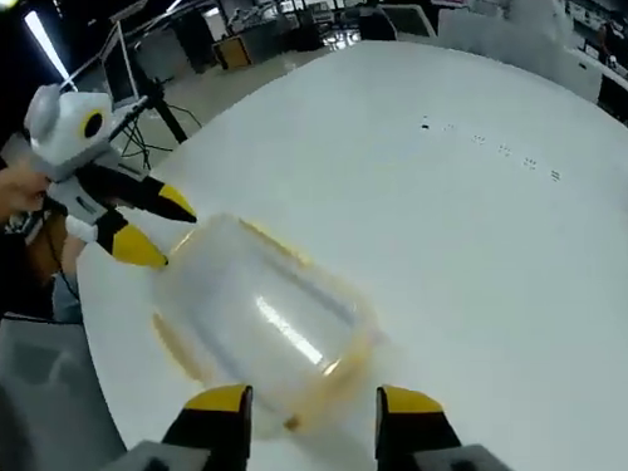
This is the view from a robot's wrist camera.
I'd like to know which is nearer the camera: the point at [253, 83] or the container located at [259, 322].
container located at [259, 322]

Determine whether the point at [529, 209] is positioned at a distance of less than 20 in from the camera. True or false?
True.

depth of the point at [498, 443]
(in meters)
0.114

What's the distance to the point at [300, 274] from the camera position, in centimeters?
25.5

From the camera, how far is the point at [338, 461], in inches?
5.6

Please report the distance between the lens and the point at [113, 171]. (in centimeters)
20.0

